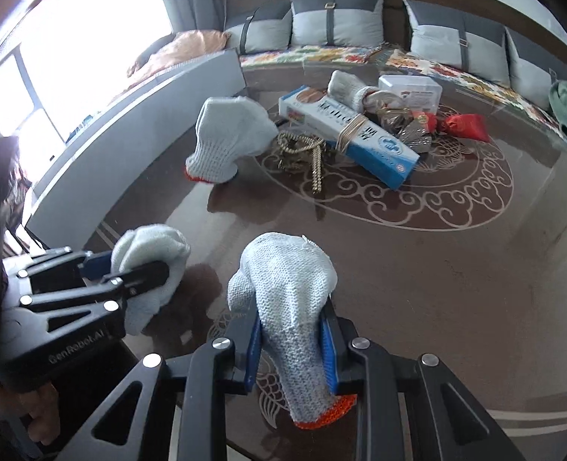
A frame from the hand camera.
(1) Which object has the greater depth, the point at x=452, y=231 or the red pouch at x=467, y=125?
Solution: red pouch at x=467, y=125
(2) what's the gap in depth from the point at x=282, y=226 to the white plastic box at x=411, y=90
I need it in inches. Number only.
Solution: 1.3
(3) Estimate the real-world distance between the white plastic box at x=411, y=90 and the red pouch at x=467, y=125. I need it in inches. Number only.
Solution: 3.3
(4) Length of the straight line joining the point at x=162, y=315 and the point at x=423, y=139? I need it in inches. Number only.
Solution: 11.8
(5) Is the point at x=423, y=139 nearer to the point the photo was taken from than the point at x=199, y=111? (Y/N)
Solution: Y.
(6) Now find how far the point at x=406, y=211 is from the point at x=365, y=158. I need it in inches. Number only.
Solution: 2.3
